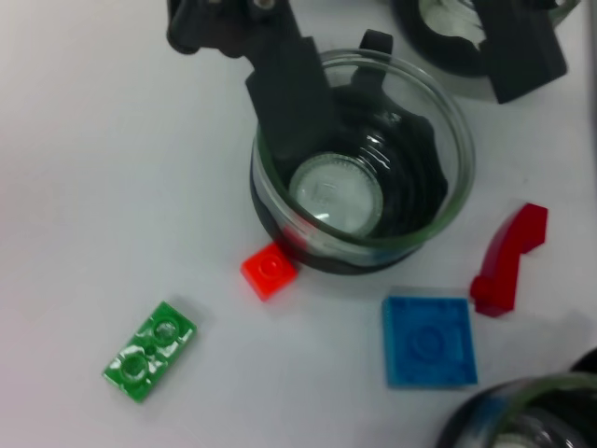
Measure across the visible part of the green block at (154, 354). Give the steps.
Real span ~ 1.6 cm
Opposite edges: (133, 337), (169, 367)
Span in the image = sqrt((169 - 133)**2 + (367 - 337)**2) = 47 px
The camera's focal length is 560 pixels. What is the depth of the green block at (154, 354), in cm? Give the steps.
Distance = focal length * real span / span in the image = 560 * 1.6 / 47 = 19.1 cm
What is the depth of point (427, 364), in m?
0.209
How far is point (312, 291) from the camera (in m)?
0.221
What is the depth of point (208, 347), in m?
0.208
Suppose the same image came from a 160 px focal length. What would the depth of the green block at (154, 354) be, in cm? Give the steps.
Distance = focal length * real span / span in the image = 160 * 1.6 / 47 = 5.4 cm
